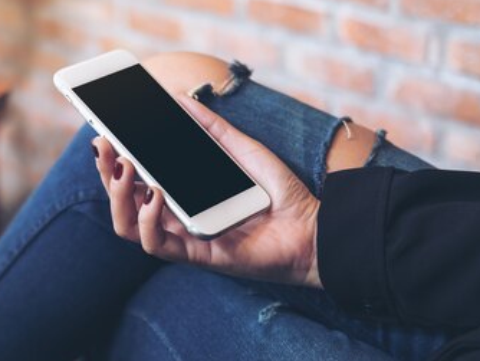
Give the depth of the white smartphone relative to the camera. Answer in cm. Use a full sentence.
The white smartphone has a depth from the camera of 93.3 cm.
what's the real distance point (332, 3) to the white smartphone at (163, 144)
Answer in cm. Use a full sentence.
A string stretched from point (332, 3) to the white smartphone at (163, 144) would measure 50.6 cm.
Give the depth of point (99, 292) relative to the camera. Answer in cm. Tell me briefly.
Point (99, 292) lies at roughly 96.5 cm from the camera.
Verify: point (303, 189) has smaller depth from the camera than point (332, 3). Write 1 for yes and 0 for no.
1
